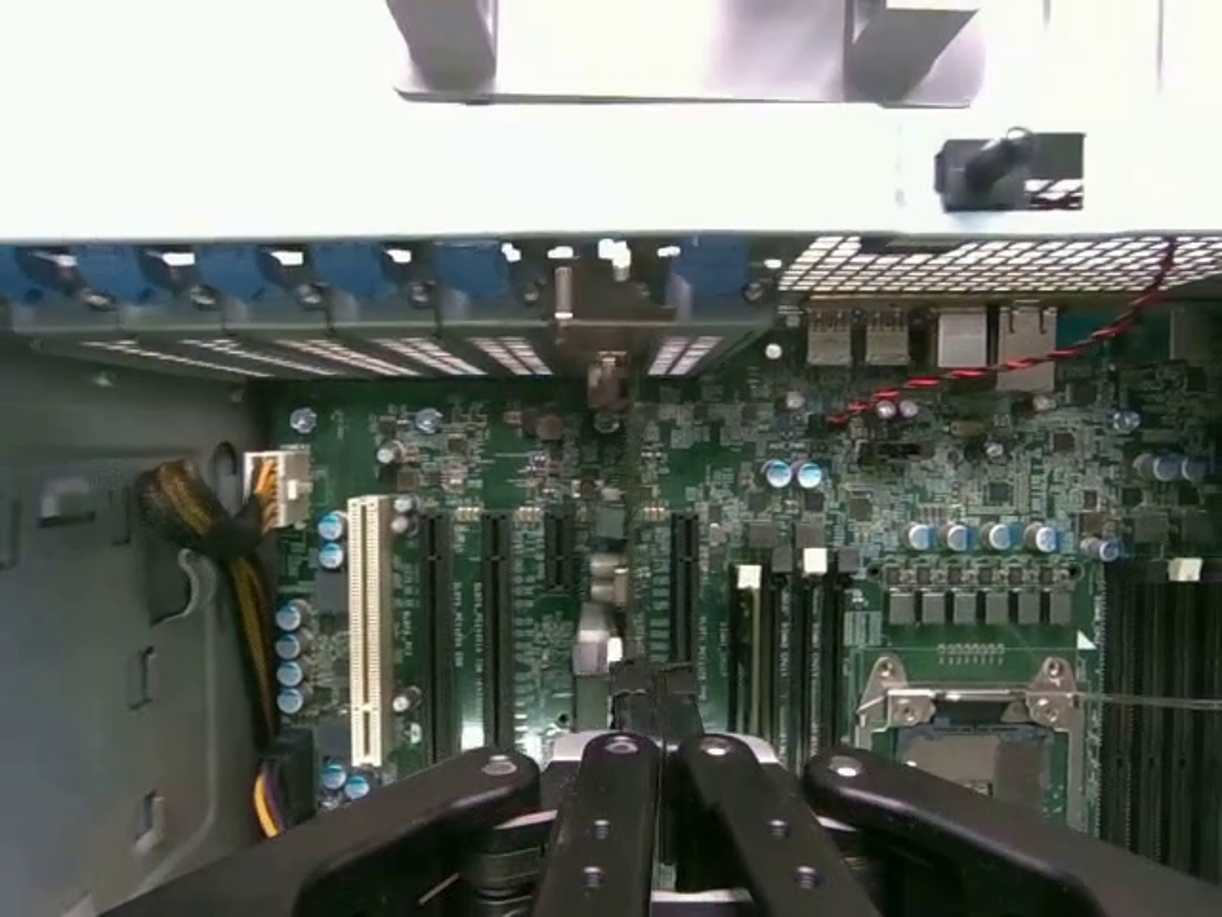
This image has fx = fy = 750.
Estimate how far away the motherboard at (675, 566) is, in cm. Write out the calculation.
Real size ≈ 27.6 cm
Opposite edges: (278, 555), (1112, 580)
Apparent size = √((1112 - 278)² + (580 - 555)²) = 834 px
Depth = focal length × real size / apparent size = 750 × 27.6 / 834 = 24.8 cm
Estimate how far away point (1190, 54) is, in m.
0.262
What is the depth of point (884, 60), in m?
0.248
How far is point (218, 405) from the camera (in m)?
0.227
